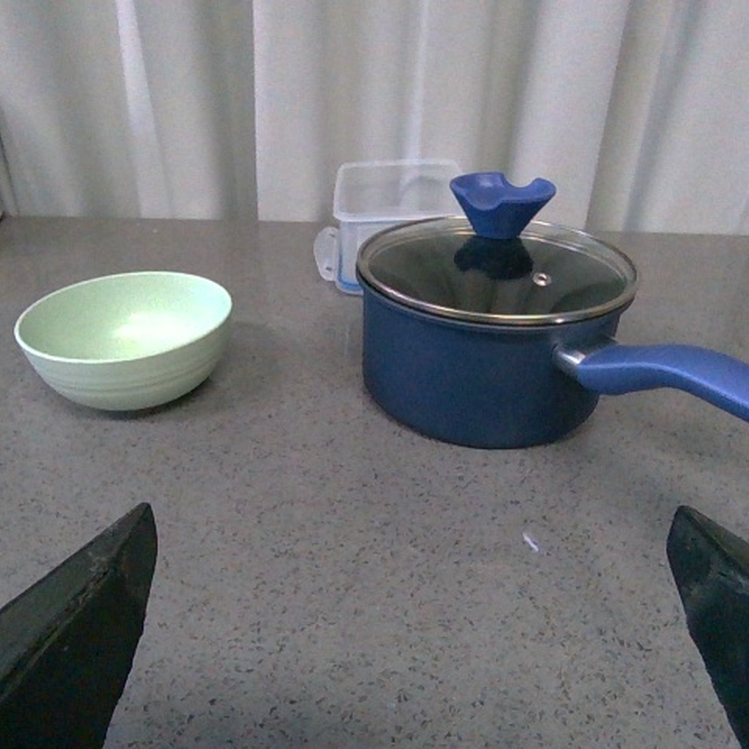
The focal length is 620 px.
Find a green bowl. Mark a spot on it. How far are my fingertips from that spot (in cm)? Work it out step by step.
Where the fingertips would meet: pixel (399, 521), depth ≈ 10.0 cm
Green bowl: pixel (125, 342), depth ≈ 44.4 cm
Forward = object depth - fingertip depth = 44.4 - 10.0 = 34.4 cm
Right of the fingertips ≈ -16.9 cm
Down from the fingertips ≈ -5.1 cm
Distance = √(forward² + right² + down²) = √(34.4² + (-16.9)² + (-5.1)²) = 38.7 cm
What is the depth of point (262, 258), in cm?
63.6
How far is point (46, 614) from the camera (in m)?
0.07
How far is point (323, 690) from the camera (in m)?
0.23
